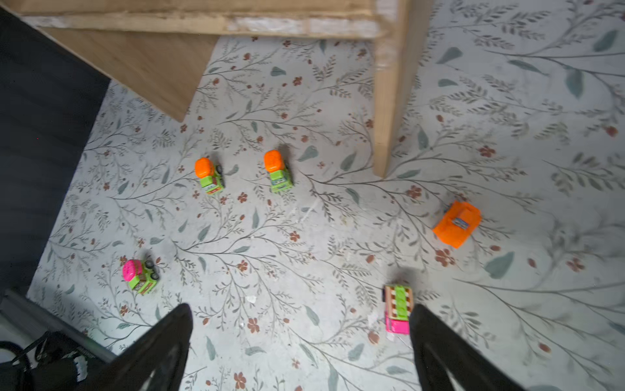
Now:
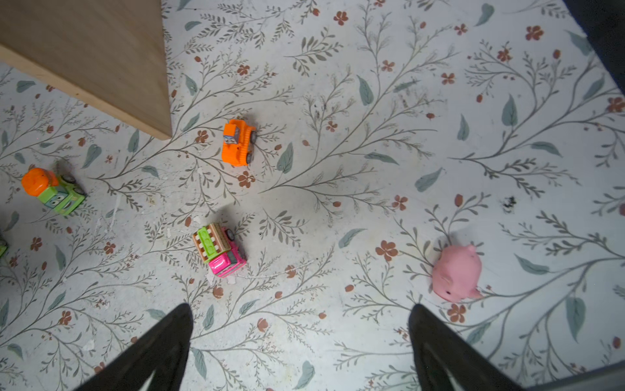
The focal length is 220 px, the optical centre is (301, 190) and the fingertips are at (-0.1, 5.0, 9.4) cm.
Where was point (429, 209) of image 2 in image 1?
out of view
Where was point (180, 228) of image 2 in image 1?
[360, 259]
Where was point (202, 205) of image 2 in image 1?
[389, 253]
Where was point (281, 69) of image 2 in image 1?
[534, 172]
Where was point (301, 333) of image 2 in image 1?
out of view
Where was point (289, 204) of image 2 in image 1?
[484, 310]
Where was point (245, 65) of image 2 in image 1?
[491, 147]
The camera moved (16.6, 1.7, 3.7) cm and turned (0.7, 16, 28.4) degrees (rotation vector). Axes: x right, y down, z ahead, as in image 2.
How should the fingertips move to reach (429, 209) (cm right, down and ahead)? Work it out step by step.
Same point in image 1: out of view, so can't triangulate
Depth by eye: about 21.5 cm
Right of the camera = (x - centre x) * depth / focal length = (429 - 301) * 21.5 / 220 = 12.5 cm
Down from the camera = (y - centre y) * depth / focal length = (209 - 190) * 21.5 / 220 = 1.9 cm
Offset = (right, down, depth) - fingertips = (12.5, 1.9, 21.5) - (-0.1, 5.0, 9.4) = (12.6, -3.1, 12.1) cm
Would closing now pinch that exact spot? no
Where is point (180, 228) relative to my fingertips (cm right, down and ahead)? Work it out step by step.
Same point in image 1: (360, 259)
Lens distortion: small
Without the rotation = (360, 259) rotated by (-0.7, -16, -28.4) degrees = (324, 238)
Shift in x = 324 - 180 = 144 px
Pixels from centre = 324 - 301 = 23 px
Depth = (focal length * move right - pixels from centre * move ahead) / shift = (220 * 16.6 - 23 * 3.7) / 144 = (3652 - 85.1) / 144 = 3566.9 / 144 = 24.8 cm
Right of the camera: about -13.7 cm
Down from the camera: about 4.0 cm
Offset = (right, down, depth) - fingertips = (-13.7, 4.0, 24.8) - (-0.1, 5.0, 9.4) = (-13.6, -1.0, 15.4) cm
Would closing now pinch that exact spot? no
